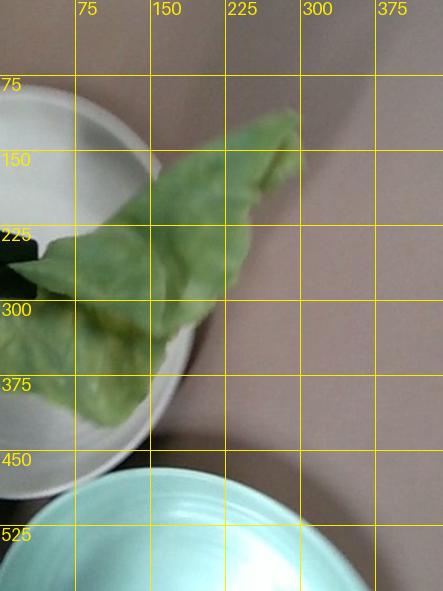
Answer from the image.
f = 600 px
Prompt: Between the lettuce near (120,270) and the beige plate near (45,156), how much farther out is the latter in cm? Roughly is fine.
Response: It's 15 cm deeper.

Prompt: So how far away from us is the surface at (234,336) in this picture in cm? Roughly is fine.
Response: Maybe 28 cm.

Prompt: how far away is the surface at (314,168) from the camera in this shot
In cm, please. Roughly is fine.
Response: Its depth is about 28 cm.

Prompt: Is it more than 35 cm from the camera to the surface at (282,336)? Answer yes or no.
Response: no

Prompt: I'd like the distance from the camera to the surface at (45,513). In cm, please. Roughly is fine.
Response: Its depth is about 27 cm.

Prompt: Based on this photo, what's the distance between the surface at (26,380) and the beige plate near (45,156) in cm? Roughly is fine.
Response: It comes to 17 cm.

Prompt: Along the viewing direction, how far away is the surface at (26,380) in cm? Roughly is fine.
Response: Its depth is about 16 cm.

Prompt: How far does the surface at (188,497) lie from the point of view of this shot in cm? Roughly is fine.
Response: That's 27 cm.

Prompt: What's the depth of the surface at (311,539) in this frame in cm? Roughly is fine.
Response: 25 cm, roughly.

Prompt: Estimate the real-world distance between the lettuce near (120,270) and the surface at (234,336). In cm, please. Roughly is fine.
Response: Roughly 14 cm.

